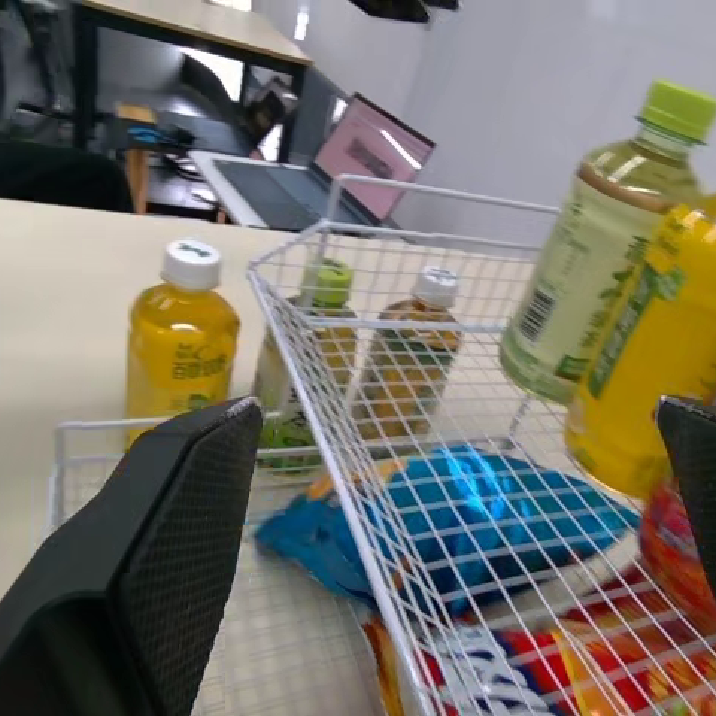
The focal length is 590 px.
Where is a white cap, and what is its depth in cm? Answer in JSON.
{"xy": [193, 261], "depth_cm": 30.2}
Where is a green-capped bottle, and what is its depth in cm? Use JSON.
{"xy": [627, 185], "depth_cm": 24.4}
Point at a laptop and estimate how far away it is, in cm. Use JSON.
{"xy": [255, 187], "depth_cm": 114.3}
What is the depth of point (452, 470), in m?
0.292
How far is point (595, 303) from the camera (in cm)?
26.5
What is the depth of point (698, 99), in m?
0.235
